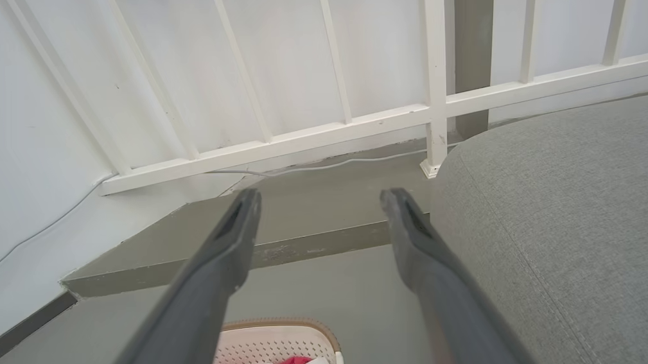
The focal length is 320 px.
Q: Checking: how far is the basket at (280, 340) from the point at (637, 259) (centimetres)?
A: 43.9 centimeters
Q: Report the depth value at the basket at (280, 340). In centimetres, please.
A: 49.3 centimeters
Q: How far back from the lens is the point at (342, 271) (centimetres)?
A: 71.6 centimeters
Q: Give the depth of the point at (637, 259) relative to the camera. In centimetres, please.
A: 22.9 centimeters
